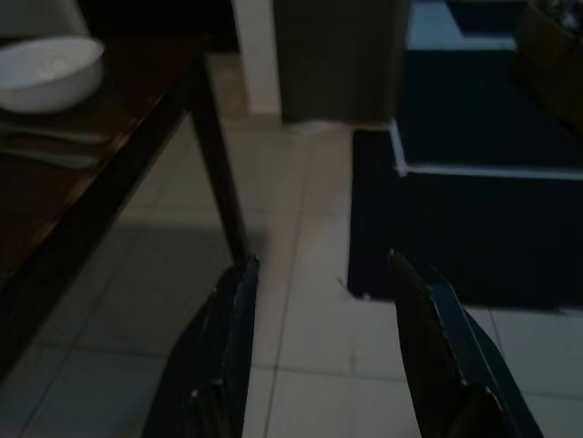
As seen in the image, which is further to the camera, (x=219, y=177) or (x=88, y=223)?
(x=219, y=177)

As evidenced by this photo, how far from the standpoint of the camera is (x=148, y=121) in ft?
1.38

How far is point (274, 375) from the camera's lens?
33.62 inches

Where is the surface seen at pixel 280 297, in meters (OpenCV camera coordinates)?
(-0.041, 0.216, 0.997)

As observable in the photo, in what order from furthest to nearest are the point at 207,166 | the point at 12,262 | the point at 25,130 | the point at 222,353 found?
1. the point at 207,166
2. the point at 25,130
3. the point at 12,262
4. the point at 222,353

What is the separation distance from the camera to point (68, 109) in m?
0.43

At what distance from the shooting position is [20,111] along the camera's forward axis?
41.9cm

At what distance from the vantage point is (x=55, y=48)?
1.536ft

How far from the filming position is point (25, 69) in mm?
449

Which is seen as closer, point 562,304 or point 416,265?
point 416,265

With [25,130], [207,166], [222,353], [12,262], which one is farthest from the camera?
[207,166]

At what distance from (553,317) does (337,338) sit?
0.53 meters

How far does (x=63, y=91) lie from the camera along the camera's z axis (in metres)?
0.41

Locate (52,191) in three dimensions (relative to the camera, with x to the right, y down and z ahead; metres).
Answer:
(-0.217, -0.023, 0.330)

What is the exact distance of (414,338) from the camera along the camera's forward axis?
0.08m

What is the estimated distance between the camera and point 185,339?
0.258 ft

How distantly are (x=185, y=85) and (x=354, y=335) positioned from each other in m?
0.68

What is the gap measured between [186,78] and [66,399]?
79.3 cm

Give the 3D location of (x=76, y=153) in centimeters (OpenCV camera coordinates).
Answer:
(-21.8, -6.3, 36.9)

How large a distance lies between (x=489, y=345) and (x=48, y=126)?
471 millimetres

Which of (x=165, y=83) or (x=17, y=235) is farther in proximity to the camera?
(x=165, y=83)

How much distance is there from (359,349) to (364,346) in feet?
0.05

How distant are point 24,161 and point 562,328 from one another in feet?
3.57
